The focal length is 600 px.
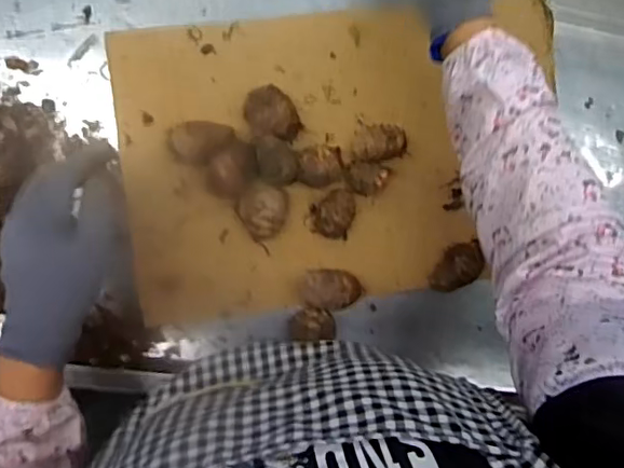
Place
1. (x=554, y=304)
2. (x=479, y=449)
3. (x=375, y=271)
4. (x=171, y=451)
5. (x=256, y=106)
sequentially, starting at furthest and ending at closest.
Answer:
(x=375, y=271), (x=256, y=106), (x=554, y=304), (x=171, y=451), (x=479, y=449)

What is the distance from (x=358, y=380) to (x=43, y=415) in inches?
8.61

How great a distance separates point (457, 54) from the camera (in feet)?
1.45

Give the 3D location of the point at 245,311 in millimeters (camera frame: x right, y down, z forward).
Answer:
(-63, 73, 569)

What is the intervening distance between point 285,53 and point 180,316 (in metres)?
0.27

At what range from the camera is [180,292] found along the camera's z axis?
562 mm

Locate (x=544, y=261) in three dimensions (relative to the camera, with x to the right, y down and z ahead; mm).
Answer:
(160, 19, 412)

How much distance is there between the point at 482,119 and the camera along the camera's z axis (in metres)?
0.44

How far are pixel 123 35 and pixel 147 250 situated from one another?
192mm

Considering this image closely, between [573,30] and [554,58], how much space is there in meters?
0.03

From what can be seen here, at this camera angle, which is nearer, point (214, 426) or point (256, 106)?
point (214, 426)

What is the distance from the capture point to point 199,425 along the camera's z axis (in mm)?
333

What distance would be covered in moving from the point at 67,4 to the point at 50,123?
0.348ft

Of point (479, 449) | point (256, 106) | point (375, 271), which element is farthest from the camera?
point (375, 271)

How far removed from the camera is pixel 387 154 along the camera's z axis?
21.51 inches

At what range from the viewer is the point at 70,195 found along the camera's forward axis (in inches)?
16.14

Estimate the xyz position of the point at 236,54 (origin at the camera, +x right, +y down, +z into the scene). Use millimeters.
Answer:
(-69, -165, 548)

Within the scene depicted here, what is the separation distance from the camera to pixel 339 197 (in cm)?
55.5

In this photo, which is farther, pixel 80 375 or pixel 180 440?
pixel 80 375

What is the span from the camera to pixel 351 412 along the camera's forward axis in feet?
1.04

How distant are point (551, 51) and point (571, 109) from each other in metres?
0.06

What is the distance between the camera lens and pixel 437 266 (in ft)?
1.89

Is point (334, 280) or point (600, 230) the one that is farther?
point (334, 280)
